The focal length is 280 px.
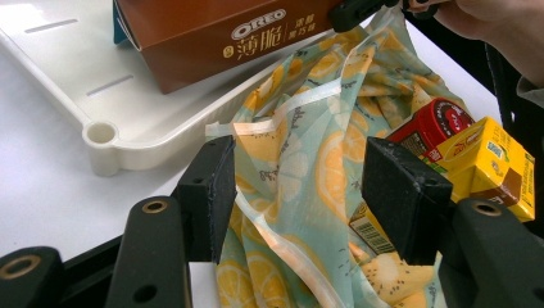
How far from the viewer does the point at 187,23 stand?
0.583 ft

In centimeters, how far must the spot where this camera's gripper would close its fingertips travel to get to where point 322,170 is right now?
2.5

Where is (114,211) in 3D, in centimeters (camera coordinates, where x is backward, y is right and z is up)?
(-16.3, -9.2, -3.3)

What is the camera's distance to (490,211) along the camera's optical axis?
0.068 meters

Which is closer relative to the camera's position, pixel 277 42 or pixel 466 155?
pixel 466 155

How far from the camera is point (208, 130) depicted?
0.173 m

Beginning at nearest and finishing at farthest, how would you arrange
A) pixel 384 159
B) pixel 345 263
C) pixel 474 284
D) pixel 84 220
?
pixel 474 284
pixel 384 159
pixel 345 263
pixel 84 220

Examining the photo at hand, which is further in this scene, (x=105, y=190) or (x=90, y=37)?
(x=90, y=37)

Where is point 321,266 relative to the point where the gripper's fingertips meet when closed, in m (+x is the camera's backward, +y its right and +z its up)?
(-0.002, 0.010, -0.044)

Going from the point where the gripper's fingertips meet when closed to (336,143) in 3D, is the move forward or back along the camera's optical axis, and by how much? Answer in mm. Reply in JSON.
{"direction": "forward", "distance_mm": 27}

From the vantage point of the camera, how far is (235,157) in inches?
6.36

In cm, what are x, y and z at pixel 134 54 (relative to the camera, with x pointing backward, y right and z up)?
(-21.8, -10.9, 7.8)

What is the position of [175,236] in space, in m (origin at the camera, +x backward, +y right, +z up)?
(-0.061, -0.021, -0.018)

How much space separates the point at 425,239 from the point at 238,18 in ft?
0.556

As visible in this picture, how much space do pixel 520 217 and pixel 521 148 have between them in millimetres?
58

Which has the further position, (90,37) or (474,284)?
(90,37)

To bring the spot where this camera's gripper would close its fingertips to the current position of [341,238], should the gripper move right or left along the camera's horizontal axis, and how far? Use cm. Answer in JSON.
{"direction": "right", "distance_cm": 2.0}

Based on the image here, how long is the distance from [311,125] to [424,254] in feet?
0.268

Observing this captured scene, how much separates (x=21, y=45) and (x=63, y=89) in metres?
0.043

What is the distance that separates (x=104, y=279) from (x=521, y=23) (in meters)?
0.317

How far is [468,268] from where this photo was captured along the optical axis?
0.208 feet

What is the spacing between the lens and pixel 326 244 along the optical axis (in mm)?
117

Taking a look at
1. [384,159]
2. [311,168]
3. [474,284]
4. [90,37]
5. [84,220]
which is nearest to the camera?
[474,284]

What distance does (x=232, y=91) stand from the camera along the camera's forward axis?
0.630 ft

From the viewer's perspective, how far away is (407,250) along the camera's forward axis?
0.079m

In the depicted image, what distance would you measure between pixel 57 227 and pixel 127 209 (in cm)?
3.4

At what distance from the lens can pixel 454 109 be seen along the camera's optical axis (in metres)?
0.238
